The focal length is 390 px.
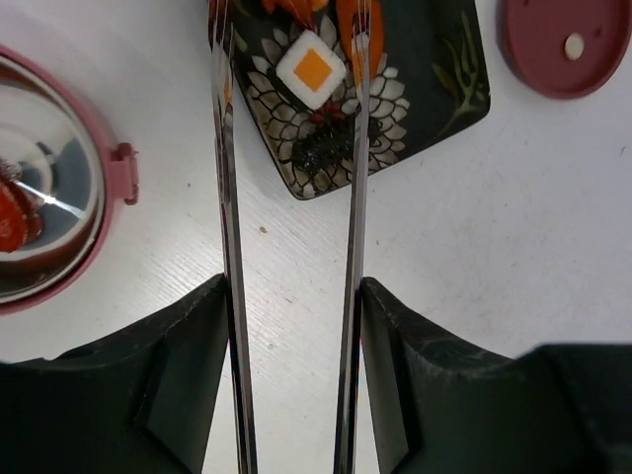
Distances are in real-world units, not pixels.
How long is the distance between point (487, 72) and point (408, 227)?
0.468ft

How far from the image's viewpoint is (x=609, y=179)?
428mm

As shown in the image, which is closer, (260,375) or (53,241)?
(53,241)

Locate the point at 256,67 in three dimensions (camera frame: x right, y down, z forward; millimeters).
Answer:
(-36, -119, 266)

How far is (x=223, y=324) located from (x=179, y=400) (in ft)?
0.148

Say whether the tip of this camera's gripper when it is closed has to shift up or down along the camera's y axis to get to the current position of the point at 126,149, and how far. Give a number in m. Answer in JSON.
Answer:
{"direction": "up", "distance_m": 0.071}

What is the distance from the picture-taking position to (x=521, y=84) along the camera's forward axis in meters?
0.358

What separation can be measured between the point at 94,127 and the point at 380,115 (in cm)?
20.6

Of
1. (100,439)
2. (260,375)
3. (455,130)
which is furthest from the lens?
(260,375)

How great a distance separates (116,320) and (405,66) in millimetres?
301

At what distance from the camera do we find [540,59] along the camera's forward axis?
0.348m

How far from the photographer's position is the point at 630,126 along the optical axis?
417mm

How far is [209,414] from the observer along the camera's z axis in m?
0.115

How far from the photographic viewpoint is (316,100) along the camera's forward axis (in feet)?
0.882

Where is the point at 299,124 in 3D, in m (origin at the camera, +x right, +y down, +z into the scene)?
(-0.007, -0.087, 0.290)

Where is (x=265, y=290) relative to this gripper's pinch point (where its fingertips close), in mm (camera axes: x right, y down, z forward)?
(-31, 25, 178)

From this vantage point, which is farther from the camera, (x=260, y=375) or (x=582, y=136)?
(x=582, y=136)

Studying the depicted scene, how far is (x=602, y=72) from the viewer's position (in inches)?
14.37

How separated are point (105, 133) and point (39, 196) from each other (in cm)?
6.0

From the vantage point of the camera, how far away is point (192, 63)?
26.7 centimetres

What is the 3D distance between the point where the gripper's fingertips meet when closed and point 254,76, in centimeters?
17.6

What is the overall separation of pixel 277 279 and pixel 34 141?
198 mm

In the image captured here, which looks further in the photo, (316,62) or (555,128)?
(555,128)

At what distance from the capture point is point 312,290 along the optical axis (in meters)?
0.342

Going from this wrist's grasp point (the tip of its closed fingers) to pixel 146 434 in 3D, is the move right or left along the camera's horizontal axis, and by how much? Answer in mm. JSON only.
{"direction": "left", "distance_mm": 25}

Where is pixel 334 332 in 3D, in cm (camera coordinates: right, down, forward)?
(2.4, 8.5, 36.1)

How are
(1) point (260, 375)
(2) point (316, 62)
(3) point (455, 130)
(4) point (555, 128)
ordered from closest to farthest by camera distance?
(2) point (316, 62) < (3) point (455, 130) < (1) point (260, 375) < (4) point (555, 128)
